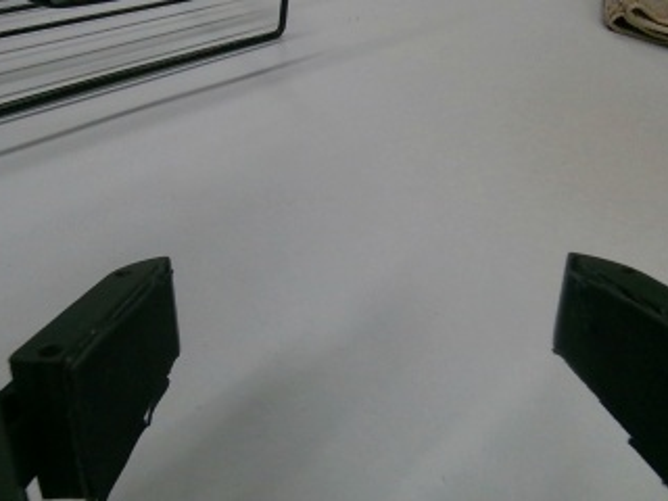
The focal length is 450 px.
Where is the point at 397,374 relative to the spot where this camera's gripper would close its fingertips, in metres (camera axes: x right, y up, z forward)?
(0.014, -0.032, 0.032)

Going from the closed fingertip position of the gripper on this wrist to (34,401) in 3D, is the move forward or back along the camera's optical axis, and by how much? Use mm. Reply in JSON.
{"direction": "back", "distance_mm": 54}

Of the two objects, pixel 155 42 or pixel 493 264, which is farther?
pixel 155 42

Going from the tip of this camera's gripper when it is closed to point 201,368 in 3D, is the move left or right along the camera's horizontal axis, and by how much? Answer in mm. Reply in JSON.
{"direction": "left", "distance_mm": 47}

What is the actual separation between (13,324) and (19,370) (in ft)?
0.319

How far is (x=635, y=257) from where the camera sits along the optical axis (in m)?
0.193

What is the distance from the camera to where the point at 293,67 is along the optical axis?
0.248 metres

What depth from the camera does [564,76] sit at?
0.930ft

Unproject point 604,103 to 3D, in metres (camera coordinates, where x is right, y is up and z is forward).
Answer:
(0.159, 0.087, 0.269)

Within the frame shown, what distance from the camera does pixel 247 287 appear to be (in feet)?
0.519

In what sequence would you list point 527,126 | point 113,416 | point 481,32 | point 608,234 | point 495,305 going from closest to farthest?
point 113,416 → point 495,305 → point 608,234 → point 527,126 → point 481,32

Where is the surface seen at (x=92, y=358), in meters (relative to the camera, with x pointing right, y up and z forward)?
(-0.035, -0.015, 0.064)

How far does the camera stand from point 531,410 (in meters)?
0.145

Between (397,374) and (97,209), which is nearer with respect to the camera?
(397,374)

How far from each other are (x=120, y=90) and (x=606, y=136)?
253 mm

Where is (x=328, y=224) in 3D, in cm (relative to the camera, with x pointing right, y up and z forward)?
(-0.2, 1.0, 18.1)

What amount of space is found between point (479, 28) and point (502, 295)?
221mm

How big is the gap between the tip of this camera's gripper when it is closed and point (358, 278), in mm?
53

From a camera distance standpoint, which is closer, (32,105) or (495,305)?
(495,305)

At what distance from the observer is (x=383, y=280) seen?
0.551 feet

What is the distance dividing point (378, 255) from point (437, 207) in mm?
40

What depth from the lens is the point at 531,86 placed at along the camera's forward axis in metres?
0.271

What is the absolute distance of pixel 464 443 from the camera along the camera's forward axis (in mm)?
135

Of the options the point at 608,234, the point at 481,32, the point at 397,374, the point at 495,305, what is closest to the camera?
the point at 397,374

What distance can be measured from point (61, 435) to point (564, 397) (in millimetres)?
145

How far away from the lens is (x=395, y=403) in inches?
5.50

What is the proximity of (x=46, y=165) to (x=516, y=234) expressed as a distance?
0.196 m
